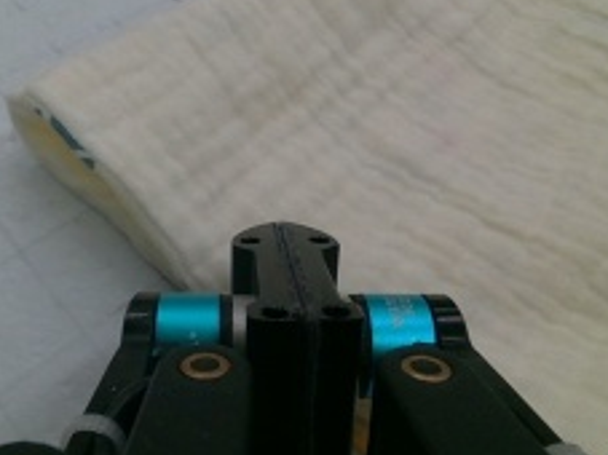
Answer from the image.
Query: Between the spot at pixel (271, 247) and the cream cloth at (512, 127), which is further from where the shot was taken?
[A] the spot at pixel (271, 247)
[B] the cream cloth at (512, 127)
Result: [B]
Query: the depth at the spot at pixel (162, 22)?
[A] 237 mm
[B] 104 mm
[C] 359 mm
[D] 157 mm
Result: [D]
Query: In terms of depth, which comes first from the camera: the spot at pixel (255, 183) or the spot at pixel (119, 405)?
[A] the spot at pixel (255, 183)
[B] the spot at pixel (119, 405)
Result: [B]
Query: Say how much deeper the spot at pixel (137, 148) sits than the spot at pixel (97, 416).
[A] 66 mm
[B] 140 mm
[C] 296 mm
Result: [A]
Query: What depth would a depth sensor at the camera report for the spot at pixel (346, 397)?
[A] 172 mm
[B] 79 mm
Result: [B]
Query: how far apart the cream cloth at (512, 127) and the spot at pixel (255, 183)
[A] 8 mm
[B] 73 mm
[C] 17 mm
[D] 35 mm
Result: [B]
